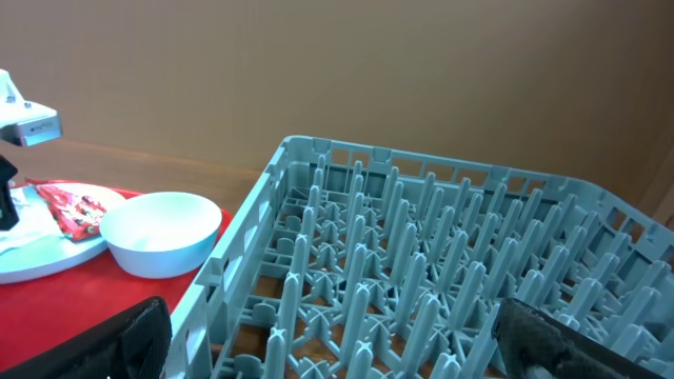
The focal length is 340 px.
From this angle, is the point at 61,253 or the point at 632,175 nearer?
the point at 61,253

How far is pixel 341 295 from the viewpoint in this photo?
0.344m

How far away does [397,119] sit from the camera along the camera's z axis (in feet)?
1.939

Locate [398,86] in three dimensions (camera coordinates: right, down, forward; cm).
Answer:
(10.8, -16.9, 56.9)

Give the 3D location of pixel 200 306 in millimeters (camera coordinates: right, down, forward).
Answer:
(-87, 78, 222)

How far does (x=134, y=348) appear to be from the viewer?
3.06 inches

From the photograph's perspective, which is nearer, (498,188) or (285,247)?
(285,247)

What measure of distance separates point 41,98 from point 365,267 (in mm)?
666

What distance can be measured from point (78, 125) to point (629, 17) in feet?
3.088

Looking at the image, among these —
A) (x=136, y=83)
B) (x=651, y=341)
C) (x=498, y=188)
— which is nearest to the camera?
(x=651, y=341)

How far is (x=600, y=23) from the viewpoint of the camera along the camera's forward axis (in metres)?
0.515

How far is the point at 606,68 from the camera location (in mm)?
539

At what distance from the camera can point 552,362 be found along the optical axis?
72mm

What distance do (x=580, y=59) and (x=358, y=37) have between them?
0.354m

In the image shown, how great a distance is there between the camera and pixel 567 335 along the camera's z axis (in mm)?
70

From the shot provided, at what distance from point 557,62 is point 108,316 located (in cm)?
68.2

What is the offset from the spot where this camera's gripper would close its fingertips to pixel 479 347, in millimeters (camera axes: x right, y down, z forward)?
(112, 88, 166)

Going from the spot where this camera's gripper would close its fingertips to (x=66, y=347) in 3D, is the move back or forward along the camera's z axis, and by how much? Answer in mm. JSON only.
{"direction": "back", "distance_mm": 31}

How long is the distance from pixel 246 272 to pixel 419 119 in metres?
0.405

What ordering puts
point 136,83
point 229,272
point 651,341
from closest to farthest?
point 229,272 < point 651,341 < point 136,83

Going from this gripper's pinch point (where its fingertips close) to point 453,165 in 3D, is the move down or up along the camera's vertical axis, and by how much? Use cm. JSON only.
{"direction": "up", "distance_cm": 7.0}

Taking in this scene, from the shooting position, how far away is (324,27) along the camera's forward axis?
0.541m

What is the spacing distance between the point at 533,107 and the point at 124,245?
2.027 feet

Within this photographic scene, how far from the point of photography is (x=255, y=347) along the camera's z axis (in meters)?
0.300

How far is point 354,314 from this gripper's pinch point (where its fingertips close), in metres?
0.175

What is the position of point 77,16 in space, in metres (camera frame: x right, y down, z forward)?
(-0.423, -0.284, 0.558)

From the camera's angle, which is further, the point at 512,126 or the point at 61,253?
the point at 512,126
